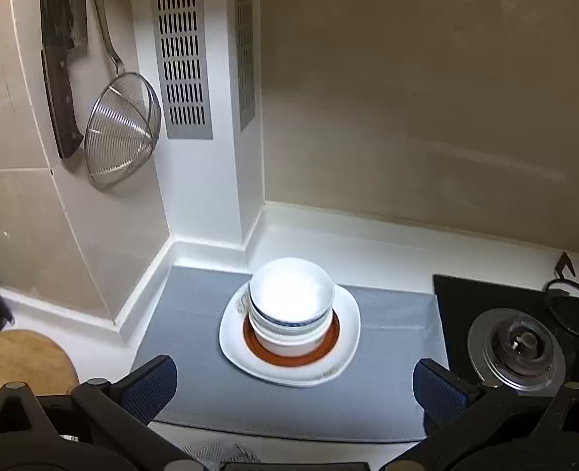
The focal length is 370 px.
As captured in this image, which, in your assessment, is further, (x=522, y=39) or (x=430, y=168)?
(x=430, y=168)

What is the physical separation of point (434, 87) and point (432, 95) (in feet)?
0.052

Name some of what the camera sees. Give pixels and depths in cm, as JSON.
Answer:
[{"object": "grey mat", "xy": [380, 388], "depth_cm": 51.1}, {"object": "burner", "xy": [518, 348], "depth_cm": 51.8}, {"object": "strainer", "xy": [121, 129], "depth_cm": 43.0}, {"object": "white squarish plate", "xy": [350, 323], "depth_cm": 57.0}, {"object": "wooden board", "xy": [18, 373], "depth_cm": 49.0}]

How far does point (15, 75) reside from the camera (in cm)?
29.2

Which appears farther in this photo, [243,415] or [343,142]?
[343,142]

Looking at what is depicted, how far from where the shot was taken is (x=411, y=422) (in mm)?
464

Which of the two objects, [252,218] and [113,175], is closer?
[113,175]

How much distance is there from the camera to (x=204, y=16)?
1.451ft

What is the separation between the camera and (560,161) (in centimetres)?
57.8

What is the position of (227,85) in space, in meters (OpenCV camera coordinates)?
(-0.088, -0.215, 0.505)

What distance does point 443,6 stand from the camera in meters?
0.481

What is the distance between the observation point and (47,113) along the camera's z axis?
33.7cm

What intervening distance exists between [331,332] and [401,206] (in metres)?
0.313

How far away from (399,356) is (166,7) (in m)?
0.628

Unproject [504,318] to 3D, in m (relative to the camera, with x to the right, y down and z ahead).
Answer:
(0.399, 0.146, 0.603)

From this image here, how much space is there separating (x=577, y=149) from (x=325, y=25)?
1.694ft

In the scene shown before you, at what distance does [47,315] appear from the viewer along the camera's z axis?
565mm

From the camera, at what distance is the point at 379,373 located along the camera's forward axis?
53.0 centimetres
